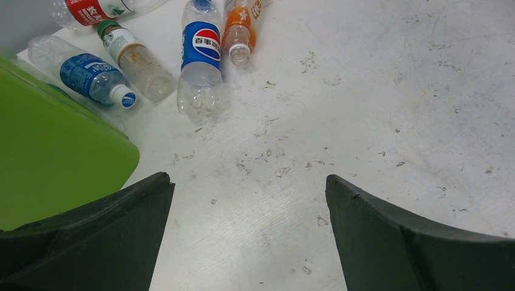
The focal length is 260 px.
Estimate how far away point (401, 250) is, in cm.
6.9
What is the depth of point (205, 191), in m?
0.359
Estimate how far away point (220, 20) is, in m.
0.419
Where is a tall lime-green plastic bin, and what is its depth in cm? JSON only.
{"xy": [70, 157], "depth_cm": 28.5}
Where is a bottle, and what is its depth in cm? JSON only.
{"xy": [86, 74], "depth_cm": 38.1}
